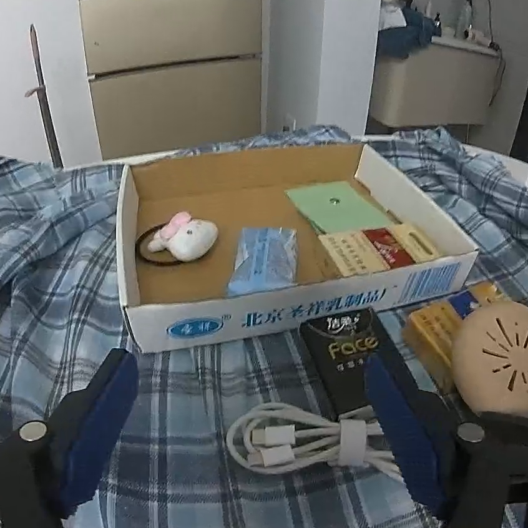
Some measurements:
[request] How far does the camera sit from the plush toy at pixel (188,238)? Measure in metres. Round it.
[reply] Looks like 0.27 m.
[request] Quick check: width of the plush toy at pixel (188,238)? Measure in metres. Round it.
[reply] Best guess: 0.04 m.
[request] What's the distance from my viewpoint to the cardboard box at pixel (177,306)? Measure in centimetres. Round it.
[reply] Looks like 20 cm.
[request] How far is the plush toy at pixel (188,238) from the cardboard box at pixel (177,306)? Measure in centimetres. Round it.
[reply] Around 8 cm.
